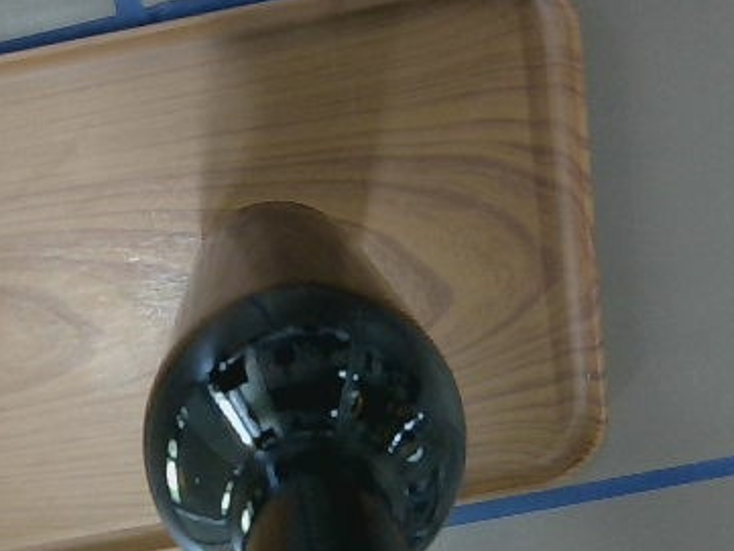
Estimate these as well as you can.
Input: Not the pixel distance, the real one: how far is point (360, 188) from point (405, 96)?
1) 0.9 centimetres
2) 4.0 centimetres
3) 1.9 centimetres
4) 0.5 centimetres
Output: 2) 4.0 centimetres
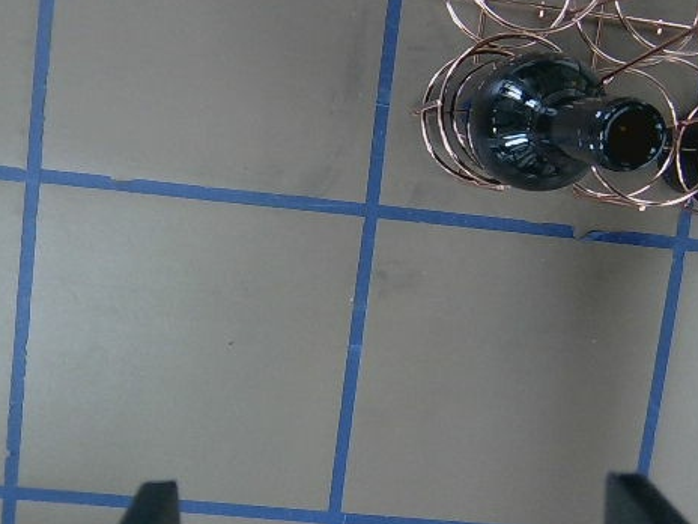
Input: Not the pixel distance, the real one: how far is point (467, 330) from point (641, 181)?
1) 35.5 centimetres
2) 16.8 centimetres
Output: 2) 16.8 centimetres
